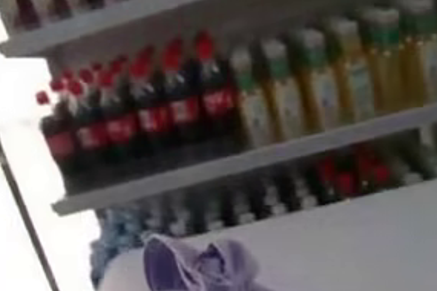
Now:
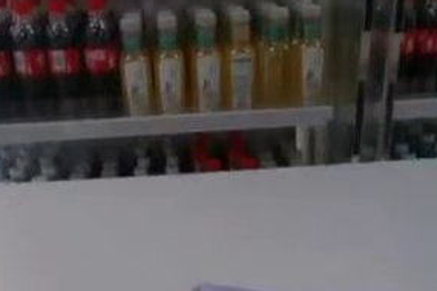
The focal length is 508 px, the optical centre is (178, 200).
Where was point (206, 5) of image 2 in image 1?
[308, 26]
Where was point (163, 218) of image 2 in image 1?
[348, 245]
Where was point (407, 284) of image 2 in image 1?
out of view
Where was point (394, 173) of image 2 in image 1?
out of view
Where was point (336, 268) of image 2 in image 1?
out of view
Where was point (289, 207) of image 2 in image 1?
out of view
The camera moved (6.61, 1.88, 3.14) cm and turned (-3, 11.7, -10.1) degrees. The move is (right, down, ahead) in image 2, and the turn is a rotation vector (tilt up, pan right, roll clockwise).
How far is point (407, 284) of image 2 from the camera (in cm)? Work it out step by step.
Same point in image 1: out of view, so can't triangulate
Depth ≈ 35.0 cm
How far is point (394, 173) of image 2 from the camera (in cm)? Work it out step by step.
Same point in image 1: out of view, so can't triangulate
Depth ≈ 52.3 cm
